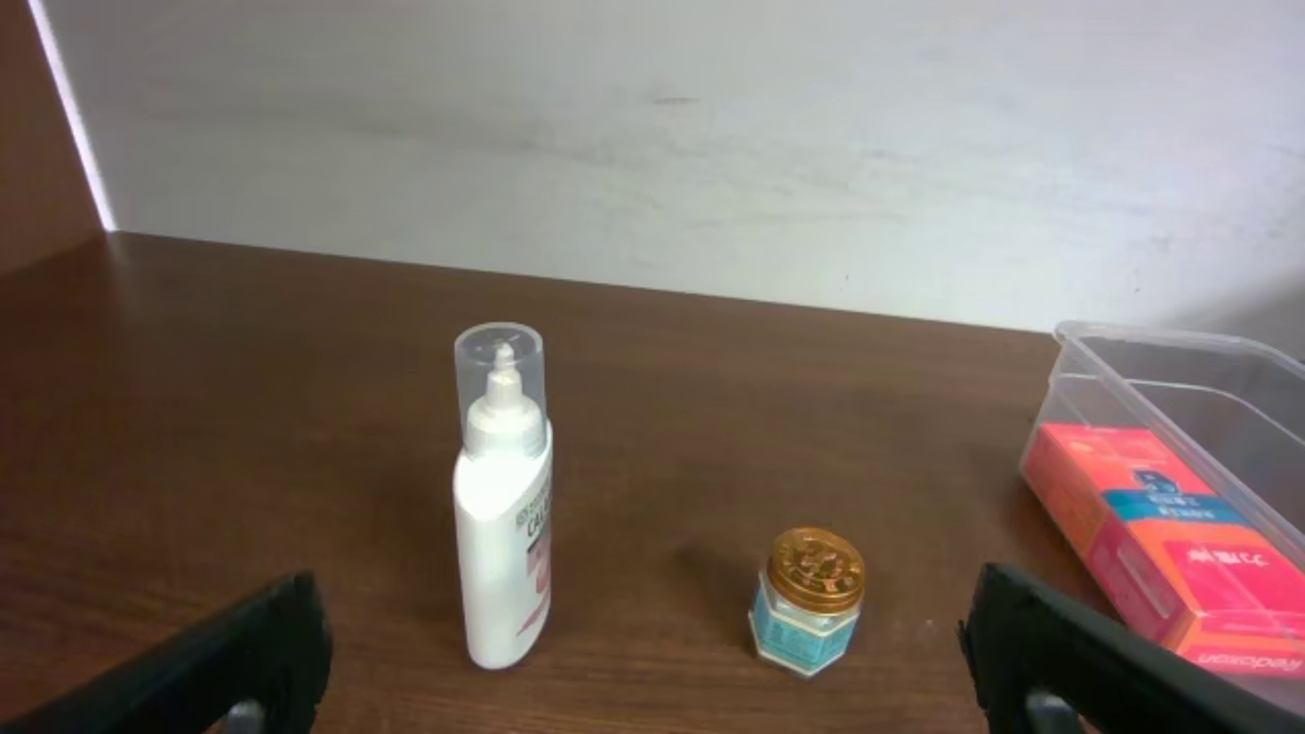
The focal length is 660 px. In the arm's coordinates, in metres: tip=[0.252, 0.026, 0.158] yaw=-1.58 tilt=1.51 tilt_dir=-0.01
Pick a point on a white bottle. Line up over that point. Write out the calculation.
White bottle: pixel (504, 459)
Going straight down, the gripper lands: below the image
Error right in the image ≈ -0.045 m
Error up in the image ≈ 0.115 m
Image right, in the arm's axes = (cos(yaw), sin(yaw)) = (cos(-1.58), sin(-1.58)) = (-0.009, -1.000)
Image up, in the arm's axes = (-sin(yaw), cos(yaw)) = (1.000, -0.009)
Move = error right × image right + error up × image up = -0.045 × (-0.009, -1.000) + 0.115 × (1.000, -0.009) = (0.115, 0.044) m
New position = tip + move = (0.252, 0.026) + (0.115, 0.044) = (0.367, 0.070) m
Distance to move = √(0.115² + 0.044²) = 0.123 m
Already lined up (within 0.02 m)? 0.123 ≥ 0.02, so no
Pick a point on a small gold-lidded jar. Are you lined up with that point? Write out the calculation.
Small gold-lidded jar: pixel (804, 614)
Going straight down, the gripper lands: below the image
Error right in the image ≈ 0.073 m
Error up in the image ≈ 0.116 m
Image right, in the arm's axes = (cos(yaw), sin(yaw)) = (cos(-1.58), sin(-1.58)) = (-0.009, -1.000)
Image up, in the arm's axes = (-sin(yaw), cos(yaw)) = (1.000, -0.009)
Move = error right × image right + error up × image up = 0.073 × (-0.009, -1.000) + 0.116 × (1.000, -0.009) = (0.115, -0.074) m
New position = tip + move = (0.252, 0.026) + (0.115, -0.074) = (0.367, -0.048) m
Distance to move = √(0.115² + (-0.074)²) = 0.137 m
Lined up (within 0.02 m)? 0.137 ≥ 0.02, so no
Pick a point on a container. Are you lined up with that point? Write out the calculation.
Container: pixel (1189, 390)
Going straight down, the gripper lands: below the image
Error right in the image ≈ 0.334 m
Error up in the image ≈ 0.275 m
Image right, in the arm's axes = (cos(yaw), sin(yaw)) = (cos(-1.58), sin(-1.58)) = (-0.009, -1.000)
Image up, in the arm's axes = (-sin(yaw), cos(yaw)) = (1.000, -0.009)
Move = error right × image right + error up × image up = 0.334 × (-0.009, -1.000) + 0.275 × (1.000, -0.009) = (0.272, -0.336) m
New position = tip + move = (0.252, 0.026) + (0.272, -0.336) = (0.524, -0.310) m
Distance to move = √(0.272² + (-0.336)²) = 0.432 m
Lined up (within 0.02 m)? 0.432 ≥ 0.02, so no
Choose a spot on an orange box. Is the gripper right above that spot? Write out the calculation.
Orange box: pixel (1197, 580)
Going straight down, the gripper lands: below the image
Error right in the image ≈ 0.253 m
Error up in the image ≈ 0.141 m
Image right, in the arm's axes = (cos(yaw), sin(yaw)) = (cos(-1.58), sin(-1.58)) = (-0.009, -1.000)
Image up, in the arm's axes = (-sin(yaw), cos(yaw)) = (1.000, -0.009)
Move = error right × image right + error up × image up = 0.253 × (-0.009, -1.000) + 0.141 × (1.000, -0.009) = (0.139, -0.254) m
New position = tip + move = (0.252, 0.026) + (0.139, -0.254) = (0.391, -0.228) m
Distance to move = √(0.139² + (-0.254)²) = 0.290 m
Lined up (within 0.02 m)? 0.290 ≥ 0.02, so no
